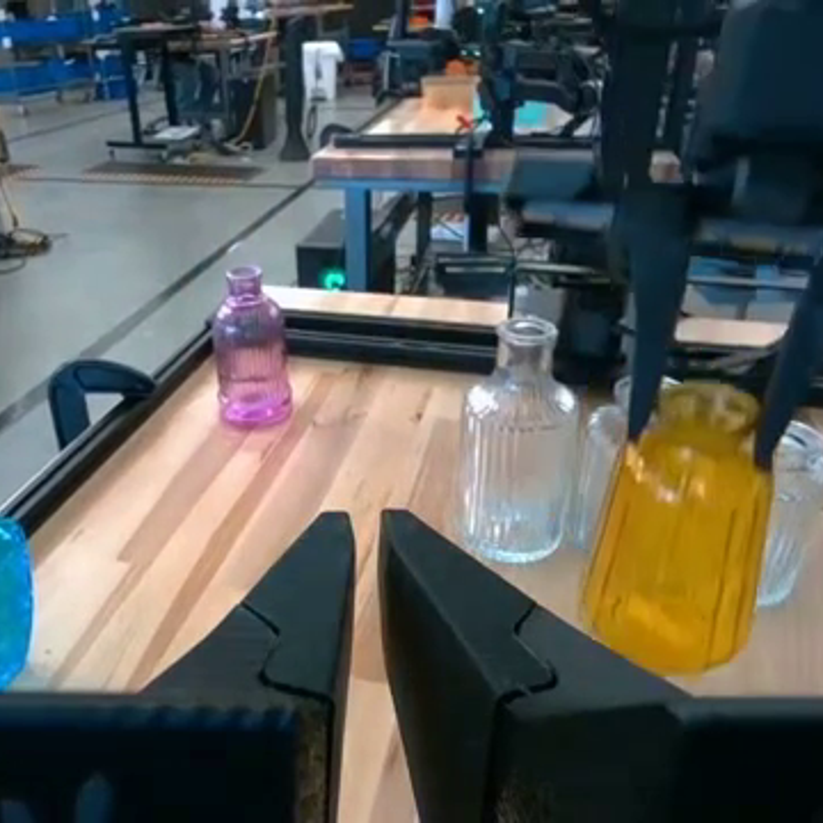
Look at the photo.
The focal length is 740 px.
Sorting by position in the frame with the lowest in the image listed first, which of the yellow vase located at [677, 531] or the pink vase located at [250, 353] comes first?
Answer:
the yellow vase
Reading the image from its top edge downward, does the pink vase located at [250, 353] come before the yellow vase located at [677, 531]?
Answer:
yes
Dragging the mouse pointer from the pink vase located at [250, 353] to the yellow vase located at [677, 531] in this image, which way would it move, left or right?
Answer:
right
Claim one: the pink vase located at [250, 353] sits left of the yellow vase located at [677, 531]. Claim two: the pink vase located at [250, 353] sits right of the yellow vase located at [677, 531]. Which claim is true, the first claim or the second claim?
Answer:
the first claim
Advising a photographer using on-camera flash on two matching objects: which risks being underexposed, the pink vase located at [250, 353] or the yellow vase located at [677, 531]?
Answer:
the pink vase
